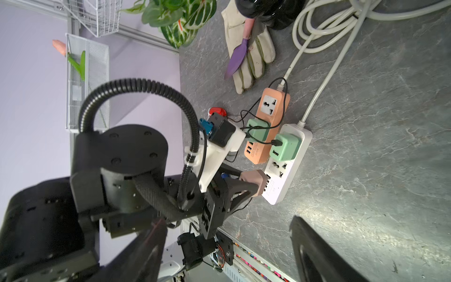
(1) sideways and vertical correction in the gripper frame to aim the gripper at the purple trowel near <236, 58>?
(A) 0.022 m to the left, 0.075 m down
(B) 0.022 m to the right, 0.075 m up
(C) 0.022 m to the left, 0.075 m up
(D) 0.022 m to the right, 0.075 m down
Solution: B
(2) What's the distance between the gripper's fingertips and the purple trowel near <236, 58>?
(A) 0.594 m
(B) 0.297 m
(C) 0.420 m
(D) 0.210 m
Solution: C
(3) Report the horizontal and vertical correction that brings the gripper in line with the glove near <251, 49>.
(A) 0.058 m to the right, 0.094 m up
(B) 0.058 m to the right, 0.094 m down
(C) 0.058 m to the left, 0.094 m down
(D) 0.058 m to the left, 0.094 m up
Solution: A
